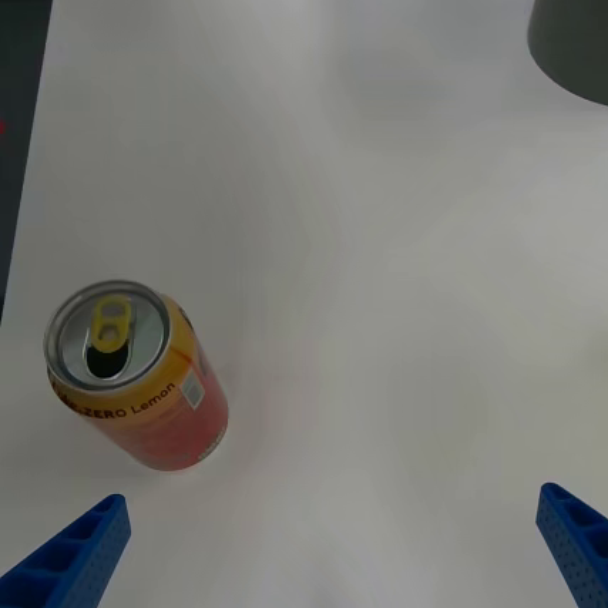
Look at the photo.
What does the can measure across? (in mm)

63

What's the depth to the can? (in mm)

232

